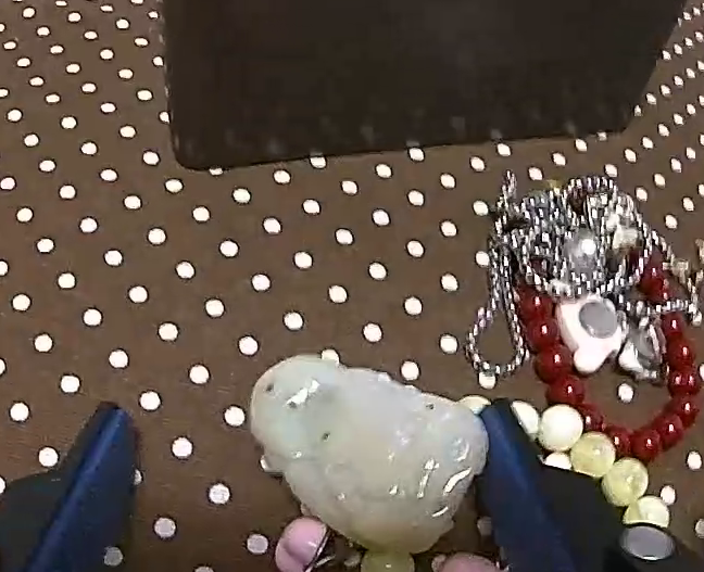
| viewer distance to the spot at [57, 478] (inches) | 3.4 |
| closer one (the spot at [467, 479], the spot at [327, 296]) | spot at [467, 479] |
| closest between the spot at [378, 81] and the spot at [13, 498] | spot at [13, 498] |
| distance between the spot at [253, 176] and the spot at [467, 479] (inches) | 3.6 |
